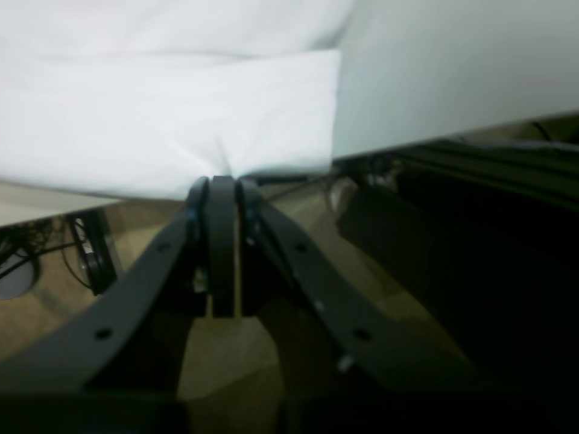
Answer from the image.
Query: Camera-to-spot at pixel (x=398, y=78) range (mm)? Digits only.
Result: 168
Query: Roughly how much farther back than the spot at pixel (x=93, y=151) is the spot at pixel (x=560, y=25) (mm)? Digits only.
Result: 45
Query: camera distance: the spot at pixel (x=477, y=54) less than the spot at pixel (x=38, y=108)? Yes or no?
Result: no
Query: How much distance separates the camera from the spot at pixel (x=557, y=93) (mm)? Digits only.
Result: 190
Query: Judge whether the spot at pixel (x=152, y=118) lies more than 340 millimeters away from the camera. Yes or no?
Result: no
